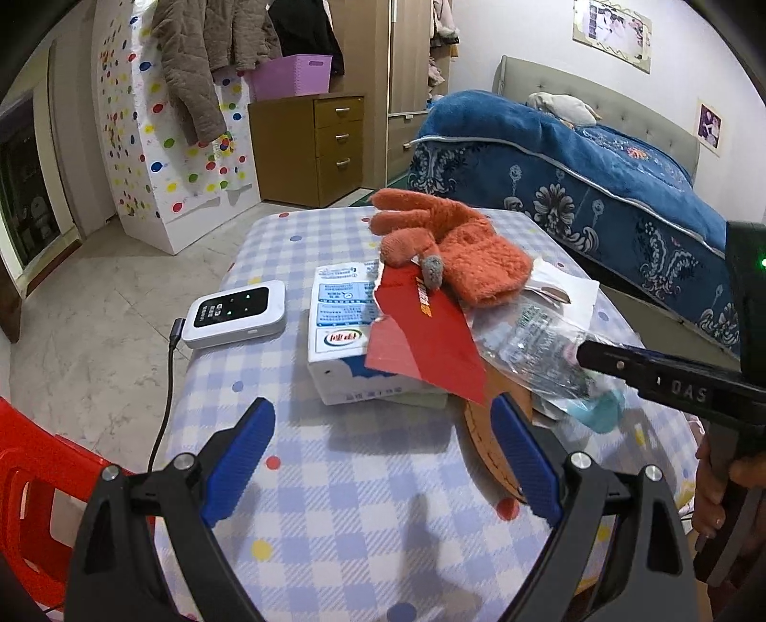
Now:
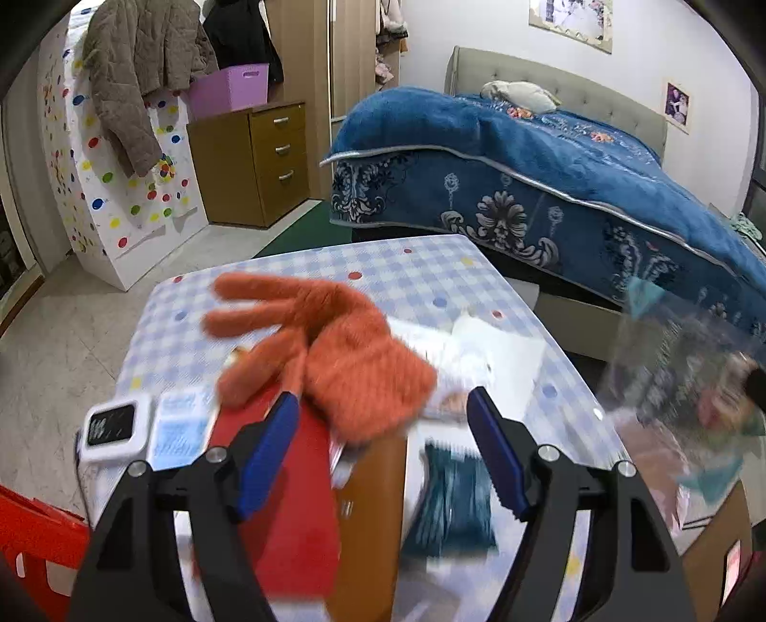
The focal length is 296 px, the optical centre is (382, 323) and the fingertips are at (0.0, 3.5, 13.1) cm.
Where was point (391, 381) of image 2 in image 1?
[499, 260]
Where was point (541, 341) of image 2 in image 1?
[596, 282]
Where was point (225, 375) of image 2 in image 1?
[390, 244]
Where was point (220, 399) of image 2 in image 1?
[385, 261]
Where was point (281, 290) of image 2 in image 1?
[422, 203]
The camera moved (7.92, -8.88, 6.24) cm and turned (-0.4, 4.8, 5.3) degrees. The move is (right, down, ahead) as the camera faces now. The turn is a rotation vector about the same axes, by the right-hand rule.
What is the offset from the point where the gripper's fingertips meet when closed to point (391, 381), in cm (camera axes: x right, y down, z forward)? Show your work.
Same point in image 1: (499, 260)
Lens distortion: small
Without the rotation = (499, 260) rotated by (0.4, -4.8, -5.3) degrees = (465, 250)
Shift in y = 250 - 381 = -131 px
Pixels from centre = 250 - 323 = -73 px
Depth = (focal length * move down - pixels from centre * move ahead) / shift = (296 * (-8.88) - (-73) * 6.24) / (-131) = (-2628.48 - (-455.52)) / (-131) = -2172.96 / (-131) = 16.6 cm
Right of the camera = (x - centre x) * depth / focal length = (391 - 382) * 16.6 / 296 = 0.5 cm
Down from the camera = (y - centre y) * depth / focal length = (381 - 323) * 16.6 / 296 = 3.3 cm
From the fingertips = (right, down, depth) - fingertips = (0.5, 3.3, 16.6) - (0.0, 3.5, 13.1) = (0.5, -0.2, 3.5) cm
Is that point where the fingertips would close? no
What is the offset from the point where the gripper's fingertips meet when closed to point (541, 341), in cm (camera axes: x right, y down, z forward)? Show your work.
Same point in image 1: (596, 282)
Lens distortion: too large to triangulate
Depth by eye: about 23.8 cm
Right of the camera: about 14.3 cm
Down from the camera: about 1.6 cm
From the fingertips = (right, down, depth) - fingertips = (14.3, 1.6, 23.8) - (0.0, 3.5, 13.1) = (14.3, -1.9, 10.7) cm
Is that point where the fingertips would close? no
